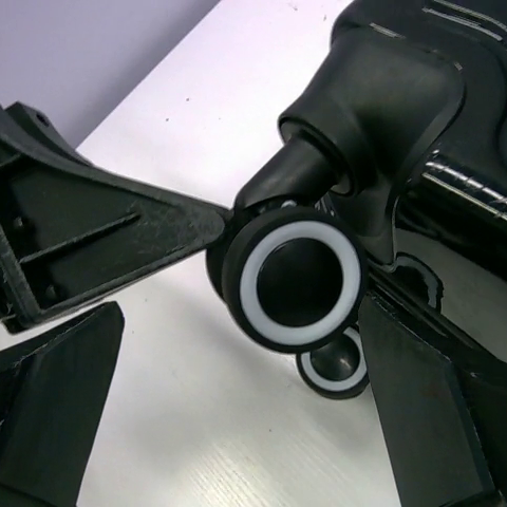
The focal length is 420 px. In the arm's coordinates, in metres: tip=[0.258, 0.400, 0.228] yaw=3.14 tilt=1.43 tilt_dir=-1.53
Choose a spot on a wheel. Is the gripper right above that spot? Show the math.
Wheel: pixel (300, 279)
Spot straight below the gripper: (239, 310)
Offset right in the image ≈ 0.023 m
Offset up in the image ≈ 0.008 m
Image right, in the arm's axes = (cos(yaw), sin(yaw)) = (cos(3.14), sin(3.14)) = (-1.000, 0.002)
Image up, in the arm's axes = (-sin(yaw), cos(yaw)) = (-0.002, -1.000)
Move = offset right × image right + offset up × image up = 0.023 × (-1.000, 0.002) + 0.008 × (-0.002, -1.000) = (-0.023, -0.008) m
New position = tip + move = (0.258, 0.400) + (-0.023, -0.008) = (0.235, 0.392) m
Length of the move = √((-0.023)² + (-0.008)²) = 0.024 m
Lined up (within 0.02 m)? 0.024 ≥ 0.02, so no
